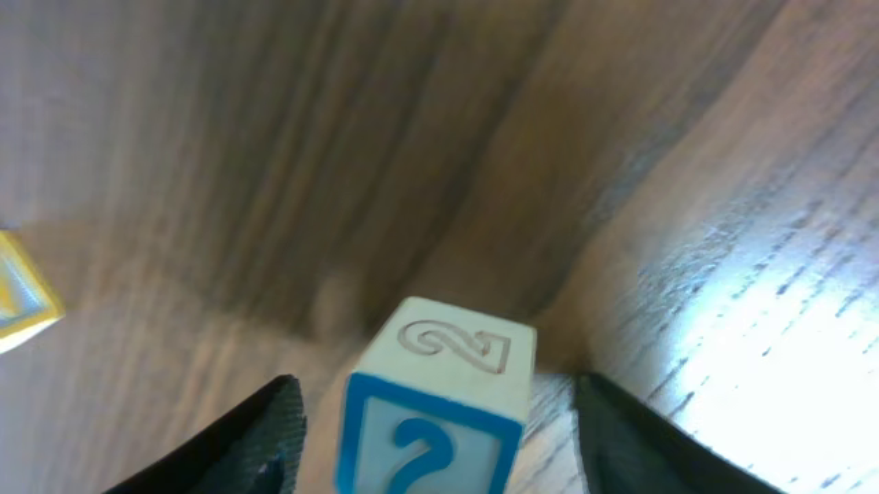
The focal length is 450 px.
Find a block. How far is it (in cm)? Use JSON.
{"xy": [437, 393], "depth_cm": 6.8}
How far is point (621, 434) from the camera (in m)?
0.074
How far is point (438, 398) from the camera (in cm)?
6.7
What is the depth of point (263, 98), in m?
0.095
